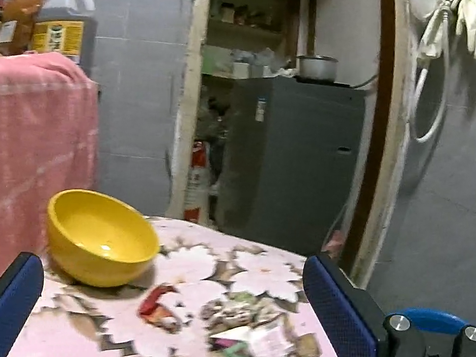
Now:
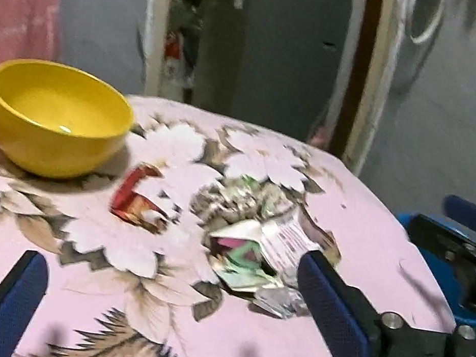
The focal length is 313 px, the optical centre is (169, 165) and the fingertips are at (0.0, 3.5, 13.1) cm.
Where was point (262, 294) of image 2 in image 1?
out of view
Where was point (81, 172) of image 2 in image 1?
[117, 284]
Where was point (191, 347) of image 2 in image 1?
out of view
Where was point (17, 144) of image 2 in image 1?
[68, 258]
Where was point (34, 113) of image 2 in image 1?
[82, 234]
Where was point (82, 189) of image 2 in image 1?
[117, 297]
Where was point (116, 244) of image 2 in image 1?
[141, 339]
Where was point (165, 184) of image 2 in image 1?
[181, 297]
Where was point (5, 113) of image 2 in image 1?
[63, 239]
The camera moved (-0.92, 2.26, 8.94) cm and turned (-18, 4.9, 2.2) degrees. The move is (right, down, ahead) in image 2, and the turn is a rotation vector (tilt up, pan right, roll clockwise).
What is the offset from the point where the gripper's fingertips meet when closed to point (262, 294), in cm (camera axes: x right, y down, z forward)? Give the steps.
Same point in image 1: out of view, so can't triangulate
Depth by eye ≈ 18.8 cm
Right of the camera ≈ 6.1 cm
Down from the camera ≈ 8.5 cm
Offset = (right, down, depth) − fingertips = (6.1, 8.5, 18.8) − (0.0, 3.5, 13.1) = (6.1, 5.0, 5.7) cm
Between the fingers? no
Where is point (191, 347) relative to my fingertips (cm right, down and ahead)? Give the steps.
Same point in image 1: out of view, so can't triangulate
Depth by eye ≈ 15.3 cm
Right of the camera ≈ 1.2 cm
Down from the camera ≈ 10.1 cm
Offset = (right, down, depth) − fingertips = (1.2, 10.1, 15.3) − (0.0, 3.5, 13.1) = (1.2, 6.6, 2.2) cm
Between the fingers? no
